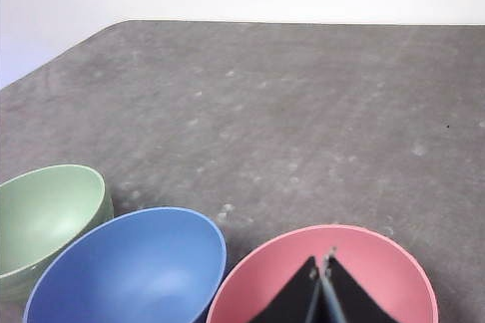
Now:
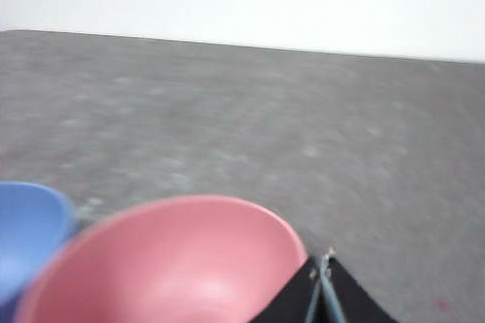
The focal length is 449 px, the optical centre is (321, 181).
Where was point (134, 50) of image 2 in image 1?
[236, 36]
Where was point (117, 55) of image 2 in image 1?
[222, 44]
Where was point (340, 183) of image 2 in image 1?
[452, 188]
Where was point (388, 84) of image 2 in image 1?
out of view
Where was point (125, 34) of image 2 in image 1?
[225, 18]
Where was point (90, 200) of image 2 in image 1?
[225, 206]
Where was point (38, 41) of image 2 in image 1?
[149, 31]
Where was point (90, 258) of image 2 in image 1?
[243, 286]
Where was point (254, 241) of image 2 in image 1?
[381, 268]
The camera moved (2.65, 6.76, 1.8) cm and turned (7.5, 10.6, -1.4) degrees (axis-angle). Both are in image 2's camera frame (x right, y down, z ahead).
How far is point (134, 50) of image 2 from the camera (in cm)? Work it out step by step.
In image 1: (236, 36)
Lens distortion: small
With the camera's turn undone = (236, 36) rotated by (-7.5, -10.6, 1.4) degrees = (153, 90)
Shift in y = 90 - 50 = 40 px
Pixels from centre = 90 - 181 = -91 px
Depth = (focal length * move down - pixels from centre * move ahead) / shift = (449 * 6.76 - (-91) * 1.8) / 40 = (3035.24 - (-163.8)) / 40 = 3199.04 / 40 = 80.0 cm
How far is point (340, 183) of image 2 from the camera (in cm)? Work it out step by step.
In image 1: (452, 188)
Lens distortion: small
With the camera's turn undone = (452, 188) rotated by (-7.5, -10.6, 1.4) degrees = (365, 248)
Shift in y = 248 - 183 = 65 px
Pixels from centre = 248 - 181 = 67 px
Depth = (focal length * move down - pixels from centre * move ahead) / shift = (449 * 6.76 - 67 * 1.8) / 65 = (3035.24 - 120.6) / 65 = 2914.64 / 65 = 44.8 cm
